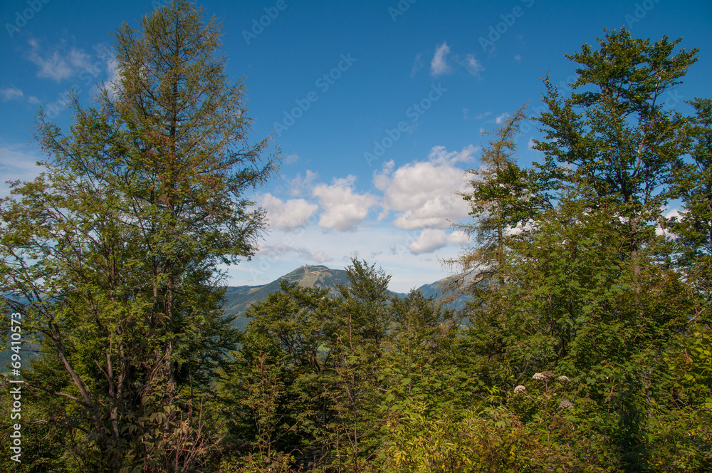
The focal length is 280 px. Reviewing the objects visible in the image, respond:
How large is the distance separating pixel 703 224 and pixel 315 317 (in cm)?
2201

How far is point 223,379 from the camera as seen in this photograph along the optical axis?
15734 millimetres

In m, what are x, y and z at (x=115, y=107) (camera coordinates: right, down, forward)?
(-6.80, -3.64, 7.84)

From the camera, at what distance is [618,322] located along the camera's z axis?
4.96 meters

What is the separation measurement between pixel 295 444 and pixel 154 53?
21.0 m

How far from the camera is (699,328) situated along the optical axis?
3.78m

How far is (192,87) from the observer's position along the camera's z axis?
28.0 ft

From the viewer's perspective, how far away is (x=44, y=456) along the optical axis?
27.1 feet

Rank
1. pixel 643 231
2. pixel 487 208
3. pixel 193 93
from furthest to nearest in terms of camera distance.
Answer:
1. pixel 487 208
2. pixel 643 231
3. pixel 193 93

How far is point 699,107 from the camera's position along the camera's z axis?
54.5 feet

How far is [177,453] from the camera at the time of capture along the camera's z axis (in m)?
4.36

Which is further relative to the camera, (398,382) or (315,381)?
(315,381)

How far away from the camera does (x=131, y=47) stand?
8195 millimetres

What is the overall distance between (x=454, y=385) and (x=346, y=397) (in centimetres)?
482

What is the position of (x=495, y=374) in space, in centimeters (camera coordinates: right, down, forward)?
(322, 317, 638)

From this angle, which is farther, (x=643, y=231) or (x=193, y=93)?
(x=643, y=231)

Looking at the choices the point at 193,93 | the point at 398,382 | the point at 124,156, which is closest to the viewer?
the point at 398,382

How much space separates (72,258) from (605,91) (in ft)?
61.0

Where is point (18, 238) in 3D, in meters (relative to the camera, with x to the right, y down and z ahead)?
(-5.67, 0.03, 4.66)

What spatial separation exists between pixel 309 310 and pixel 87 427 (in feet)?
51.3

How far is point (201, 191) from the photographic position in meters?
7.48

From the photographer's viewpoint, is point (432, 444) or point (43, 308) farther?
point (43, 308)

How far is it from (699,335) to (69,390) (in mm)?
20155
